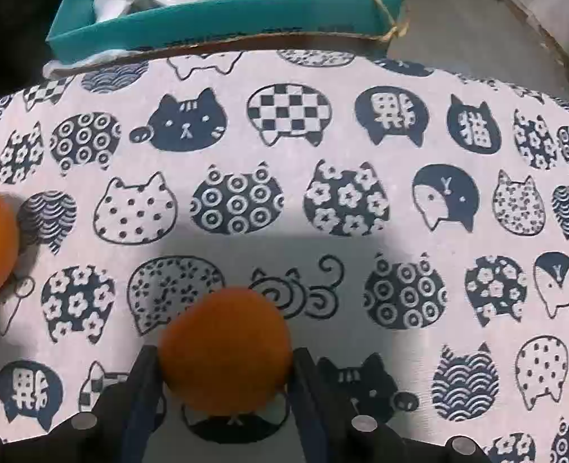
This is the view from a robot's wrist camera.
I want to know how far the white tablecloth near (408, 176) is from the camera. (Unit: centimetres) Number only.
16.0

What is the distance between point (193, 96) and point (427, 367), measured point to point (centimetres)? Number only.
16.6

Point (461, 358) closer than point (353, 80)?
Yes.

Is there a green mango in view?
No.

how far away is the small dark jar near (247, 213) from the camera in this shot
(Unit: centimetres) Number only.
Not in frame.

